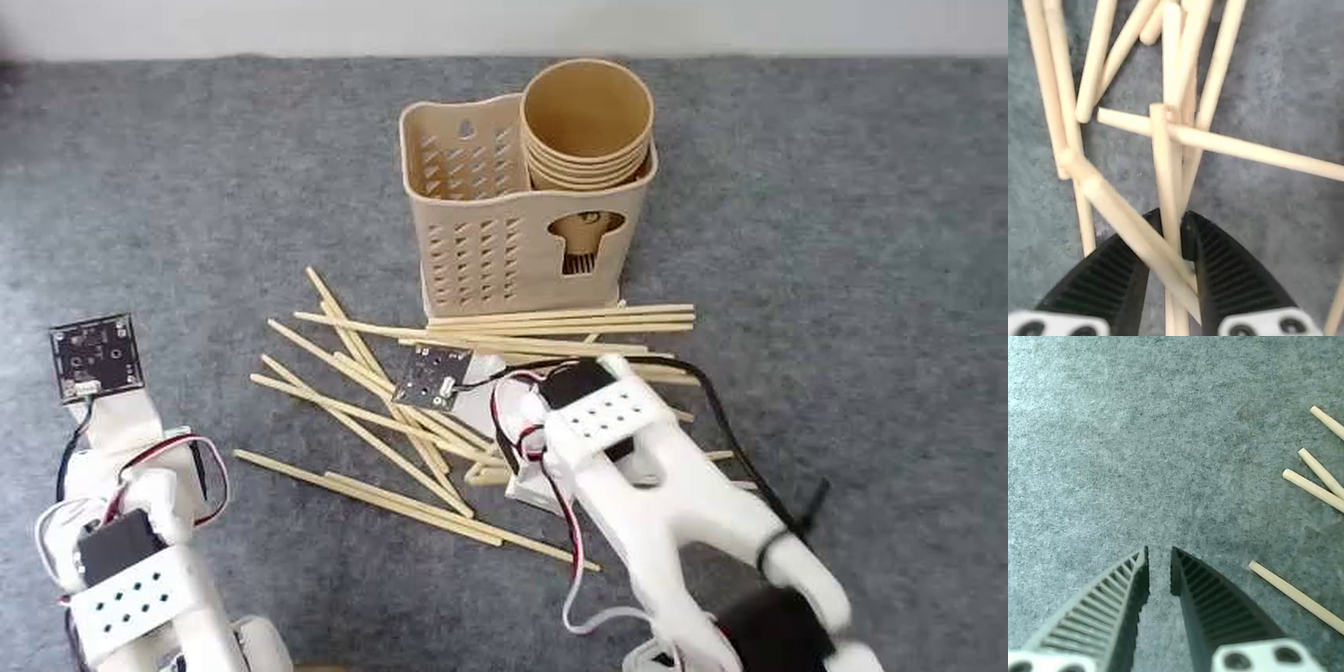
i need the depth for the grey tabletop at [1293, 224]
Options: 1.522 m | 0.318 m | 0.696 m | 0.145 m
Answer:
0.145 m
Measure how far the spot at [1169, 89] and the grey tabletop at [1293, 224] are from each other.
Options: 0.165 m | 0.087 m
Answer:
0.087 m
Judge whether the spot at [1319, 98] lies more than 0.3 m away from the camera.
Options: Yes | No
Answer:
No
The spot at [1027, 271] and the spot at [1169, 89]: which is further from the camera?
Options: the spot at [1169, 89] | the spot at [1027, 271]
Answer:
the spot at [1027, 271]
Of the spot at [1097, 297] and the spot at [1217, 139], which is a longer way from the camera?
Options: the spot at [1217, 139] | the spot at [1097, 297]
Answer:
the spot at [1217, 139]
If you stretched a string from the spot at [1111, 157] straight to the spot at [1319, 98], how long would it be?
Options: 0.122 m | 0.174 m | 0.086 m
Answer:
0.086 m
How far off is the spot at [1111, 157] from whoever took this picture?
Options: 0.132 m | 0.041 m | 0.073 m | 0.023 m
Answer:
0.132 m
